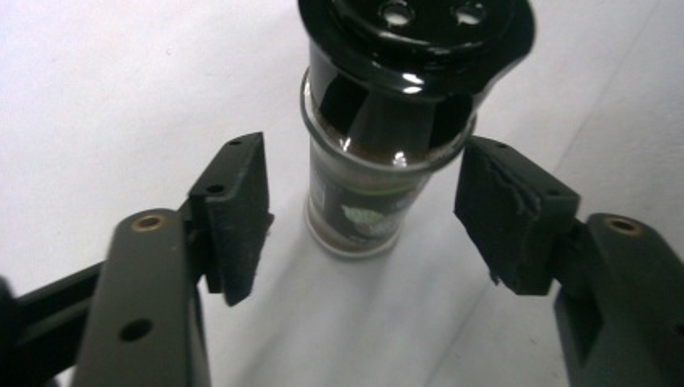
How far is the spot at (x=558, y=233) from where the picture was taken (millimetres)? ~74 mm
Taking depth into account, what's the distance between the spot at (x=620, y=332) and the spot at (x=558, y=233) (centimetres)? ~2.5 cm
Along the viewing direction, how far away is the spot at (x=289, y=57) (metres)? ~0.191 m
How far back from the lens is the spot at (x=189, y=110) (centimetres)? ~17.1 cm
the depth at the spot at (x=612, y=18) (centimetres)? ~22.7 cm
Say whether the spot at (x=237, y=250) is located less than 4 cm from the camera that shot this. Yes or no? No
